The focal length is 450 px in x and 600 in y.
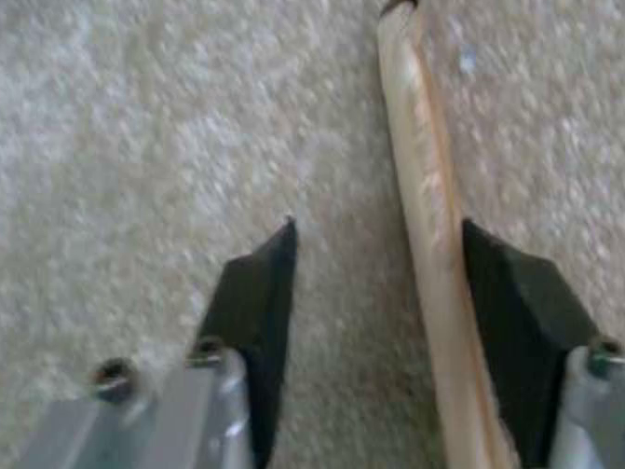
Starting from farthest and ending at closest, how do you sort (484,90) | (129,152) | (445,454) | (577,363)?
(129,152)
(484,90)
(445,454)
(577,363)

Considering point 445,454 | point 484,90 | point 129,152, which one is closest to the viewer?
point 445,454

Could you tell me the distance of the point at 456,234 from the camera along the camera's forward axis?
4.75 inches

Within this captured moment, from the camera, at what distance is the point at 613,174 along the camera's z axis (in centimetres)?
12.7

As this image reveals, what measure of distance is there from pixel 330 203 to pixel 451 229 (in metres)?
0.042

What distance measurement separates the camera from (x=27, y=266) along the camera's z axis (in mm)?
169

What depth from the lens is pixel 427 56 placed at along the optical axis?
0.153 m

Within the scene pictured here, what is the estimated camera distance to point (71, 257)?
165mm

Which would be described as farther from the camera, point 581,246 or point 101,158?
point 101,158

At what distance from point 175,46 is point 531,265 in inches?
5.70

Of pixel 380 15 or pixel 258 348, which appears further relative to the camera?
pixel 380 15

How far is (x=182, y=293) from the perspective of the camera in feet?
0.495

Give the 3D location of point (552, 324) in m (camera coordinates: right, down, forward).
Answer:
(0.045, 0.013, 0.080)

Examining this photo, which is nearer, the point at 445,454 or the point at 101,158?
the point at 445,454

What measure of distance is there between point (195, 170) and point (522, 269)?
0.113 m

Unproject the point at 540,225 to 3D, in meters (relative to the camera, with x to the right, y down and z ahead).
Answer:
(0.067, -0.002, 0.128)

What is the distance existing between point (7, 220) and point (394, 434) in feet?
0.505

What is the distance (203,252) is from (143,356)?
0.031 metres

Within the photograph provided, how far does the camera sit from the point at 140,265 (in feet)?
0.517

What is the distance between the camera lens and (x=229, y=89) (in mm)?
169

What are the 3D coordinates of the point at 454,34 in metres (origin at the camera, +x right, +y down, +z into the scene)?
(0.049, -0.051, 0.153)

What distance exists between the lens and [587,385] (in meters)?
0.072

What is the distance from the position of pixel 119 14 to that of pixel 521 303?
0.582ft
